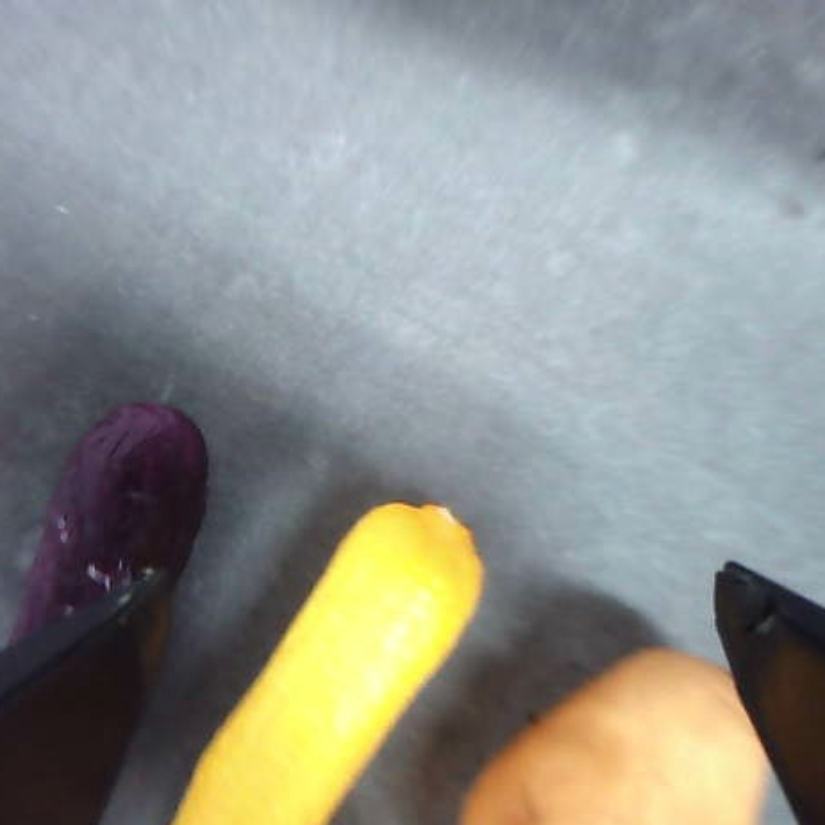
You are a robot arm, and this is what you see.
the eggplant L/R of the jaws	Left.
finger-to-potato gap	77 mm.
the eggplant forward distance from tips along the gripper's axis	101 mm.
